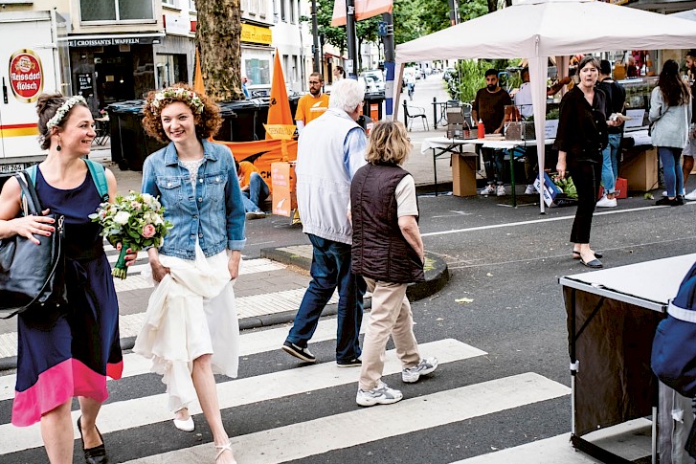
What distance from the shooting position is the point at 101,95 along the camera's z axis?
33.1m

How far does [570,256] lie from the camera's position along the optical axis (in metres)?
9.11

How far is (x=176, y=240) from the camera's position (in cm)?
437

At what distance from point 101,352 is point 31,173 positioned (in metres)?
0.87

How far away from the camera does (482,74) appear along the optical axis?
773 inches

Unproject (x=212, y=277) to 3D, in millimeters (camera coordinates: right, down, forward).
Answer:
(-681, 230, 4389)

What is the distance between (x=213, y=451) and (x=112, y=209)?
1.48 metres

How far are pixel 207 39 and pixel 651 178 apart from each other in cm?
817

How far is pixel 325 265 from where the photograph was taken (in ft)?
19.1

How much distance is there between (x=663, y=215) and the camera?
11.3 metres

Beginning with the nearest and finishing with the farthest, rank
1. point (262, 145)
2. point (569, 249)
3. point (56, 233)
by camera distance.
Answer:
1. point (56, 233)
2. point (569, 249)
3. point (262, 145)

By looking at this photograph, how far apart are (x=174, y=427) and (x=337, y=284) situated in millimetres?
1504

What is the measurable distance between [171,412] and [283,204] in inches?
260

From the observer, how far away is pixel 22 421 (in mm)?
3678

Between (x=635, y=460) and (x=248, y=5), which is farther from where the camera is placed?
(x=248, y=5)

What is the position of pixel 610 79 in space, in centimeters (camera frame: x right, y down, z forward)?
(392, -228, 1342)

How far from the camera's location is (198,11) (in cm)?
1628

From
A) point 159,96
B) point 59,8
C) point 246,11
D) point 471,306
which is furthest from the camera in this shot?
point 246,11

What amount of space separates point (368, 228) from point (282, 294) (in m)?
2.97

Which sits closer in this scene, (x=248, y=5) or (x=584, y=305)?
(x=584, y=305)

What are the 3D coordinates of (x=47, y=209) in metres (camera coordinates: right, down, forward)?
(-1.31, -0.10, 3.78)

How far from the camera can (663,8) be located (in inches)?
802

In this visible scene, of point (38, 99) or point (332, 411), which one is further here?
point (332, 411)
